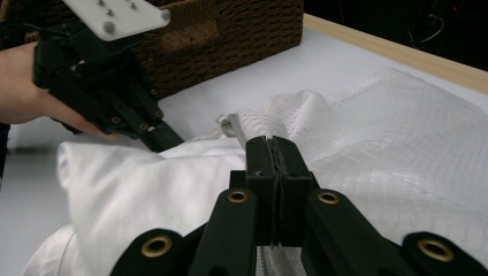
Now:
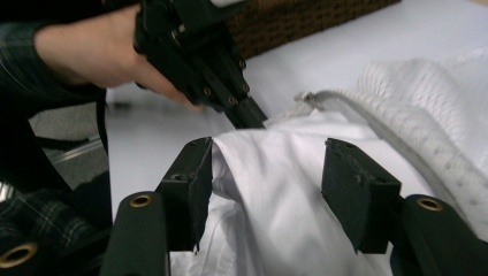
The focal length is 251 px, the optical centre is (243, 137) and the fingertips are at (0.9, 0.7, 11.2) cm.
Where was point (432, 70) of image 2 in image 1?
[312, 100]
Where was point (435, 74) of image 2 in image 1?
[313, 103]
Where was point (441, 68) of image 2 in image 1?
[321, 98]
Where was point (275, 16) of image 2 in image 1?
[184, 58]
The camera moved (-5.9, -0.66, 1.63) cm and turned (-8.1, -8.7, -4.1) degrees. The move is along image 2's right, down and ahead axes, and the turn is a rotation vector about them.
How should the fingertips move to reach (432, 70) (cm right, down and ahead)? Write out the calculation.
Match in image 1: (312, 100)
Lens distortion: small
Corrected for the turn = (312, 100) rotated by (8.1, 8.7, 4.1) degrees = (362, 66)
Disparity in x = 362 - 432 = -70 px
Pixels from centre = 362 - 243 = 119 px
Depth = (focal length * move right - pixels from centre * move ahead) / disparity = (251 * (-5.9) - 119 * 1.63) / (-70) = (-1480.9 - 193.97) / (-70) = -1674.87 / (-70) = 23.9 cm
Right of the camera ≈ 18.2 cm
Down from the camera ≈ -6.5 cm
Offset = (right, down, depth) - fingertips = (18.2, -6.5, 23.9) - (0.9, 0.7, 11.2) = (17.3, -7.2, 12.7) cm
Between the fingers? no
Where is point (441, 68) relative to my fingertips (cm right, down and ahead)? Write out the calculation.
Match in image 1: (321, 98)
Lens distortion: small
Corrected for the turn = (321, 98) rotated by (8.1, 8.7, 4.1) degrees = (373, 65)
Disparity in x = 373 - 441 = -68 px
Pixels from centre = 373 - 243 = 130 px
Depth = (focal length * move right - pixels from centre * move ahead) / disparity = (251 * (-5.9) - 130 * 1.63) / (-68) = (-1480.9 - 211.9) / (-68) = -1692.8 / (-68) = 24.9 cm
Right of the camera ≈ 19.8 cm
Down from the camera ≈ -7.0 cm
Offset = (right, down, depth) - fingertips = (19.8, -7.0, 24.9) - (0.9, 0.7, 11.2) = (18.9, -7.7, 13.7) cm
Between the fingers? no
